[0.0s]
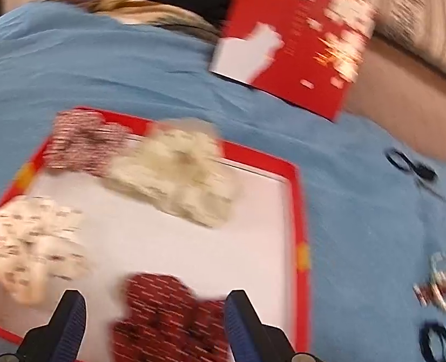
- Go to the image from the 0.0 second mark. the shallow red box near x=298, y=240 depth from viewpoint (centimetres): 30.6
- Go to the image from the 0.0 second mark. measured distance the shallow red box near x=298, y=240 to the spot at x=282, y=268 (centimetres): 3.2
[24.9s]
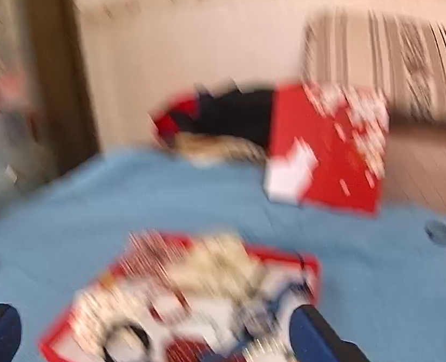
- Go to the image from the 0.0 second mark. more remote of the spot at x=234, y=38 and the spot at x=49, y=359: spot at x=234, y=38
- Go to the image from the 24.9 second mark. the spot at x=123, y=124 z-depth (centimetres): 132.8
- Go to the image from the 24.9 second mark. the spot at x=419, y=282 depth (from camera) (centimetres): 39.9
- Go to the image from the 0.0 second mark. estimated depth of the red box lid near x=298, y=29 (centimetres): 51.1
